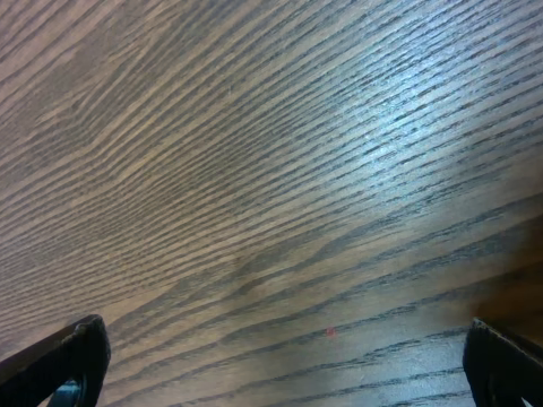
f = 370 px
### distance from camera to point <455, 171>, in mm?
99 mm

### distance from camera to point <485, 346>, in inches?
3.3 in

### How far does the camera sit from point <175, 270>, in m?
0.153 m

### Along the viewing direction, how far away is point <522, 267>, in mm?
95 mm

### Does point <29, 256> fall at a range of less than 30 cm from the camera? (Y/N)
Y

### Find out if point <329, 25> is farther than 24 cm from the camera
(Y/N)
N

